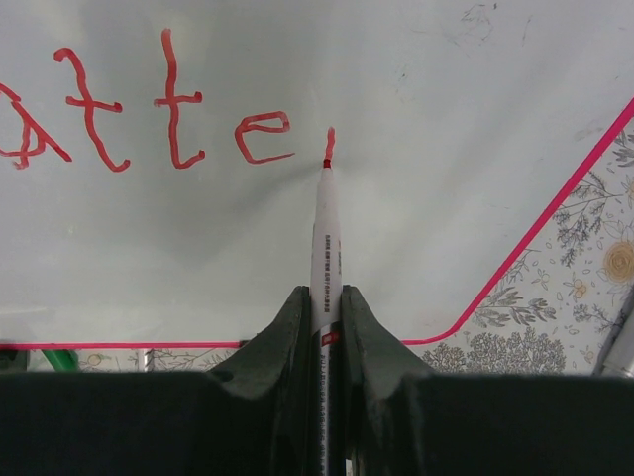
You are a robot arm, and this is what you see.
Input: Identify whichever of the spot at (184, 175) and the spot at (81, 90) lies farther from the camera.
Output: The spot at (184, 175).
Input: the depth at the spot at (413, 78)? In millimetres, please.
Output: About 154 mm.
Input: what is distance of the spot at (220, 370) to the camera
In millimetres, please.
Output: About 77 mm.
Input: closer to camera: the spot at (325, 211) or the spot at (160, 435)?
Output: The spot at (160, 435).
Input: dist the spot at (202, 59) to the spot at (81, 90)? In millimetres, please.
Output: About 43 mm.
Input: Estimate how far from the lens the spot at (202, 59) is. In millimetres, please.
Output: About 142 mm.
